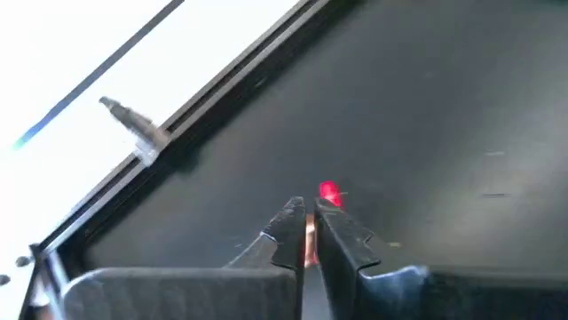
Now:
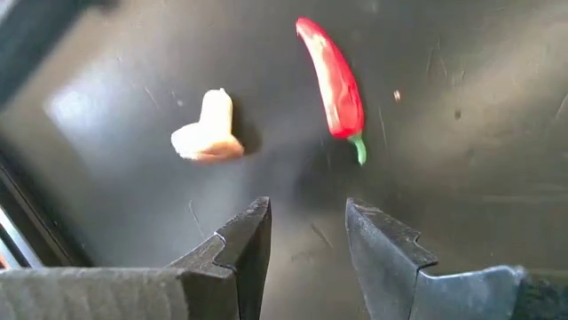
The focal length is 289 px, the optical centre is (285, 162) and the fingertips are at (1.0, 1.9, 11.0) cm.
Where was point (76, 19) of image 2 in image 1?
[165, 179]
